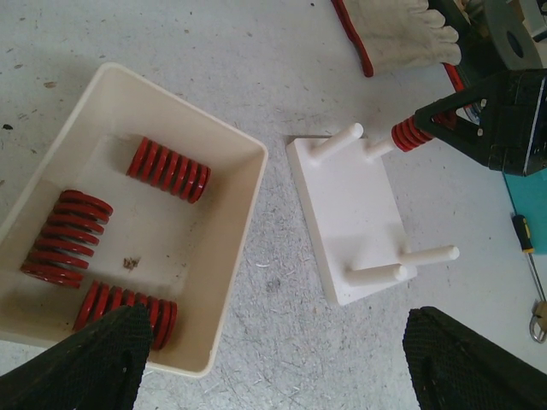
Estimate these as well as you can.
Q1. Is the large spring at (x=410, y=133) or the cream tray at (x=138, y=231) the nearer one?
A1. The cream tray.

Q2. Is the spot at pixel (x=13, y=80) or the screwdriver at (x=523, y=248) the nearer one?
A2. The spot at pixel (x=13, y=80).

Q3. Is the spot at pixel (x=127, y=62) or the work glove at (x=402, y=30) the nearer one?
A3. The spot at pixel (x=127, y=62).

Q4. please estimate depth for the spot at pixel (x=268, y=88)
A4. 33.6 centimetres.

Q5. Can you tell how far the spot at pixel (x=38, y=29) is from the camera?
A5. 23.4 centimetres.

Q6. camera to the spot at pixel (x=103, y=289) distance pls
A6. 19.1 centimetres.

